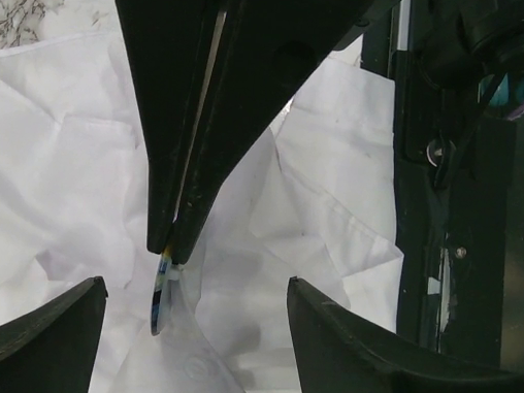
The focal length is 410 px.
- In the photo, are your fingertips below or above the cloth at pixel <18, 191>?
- Below.
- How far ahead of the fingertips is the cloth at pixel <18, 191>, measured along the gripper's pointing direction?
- 168 millimetres.
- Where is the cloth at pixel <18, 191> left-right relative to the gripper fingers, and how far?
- 158 millimetres to the left.
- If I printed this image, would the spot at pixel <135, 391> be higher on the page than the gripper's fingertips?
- No.
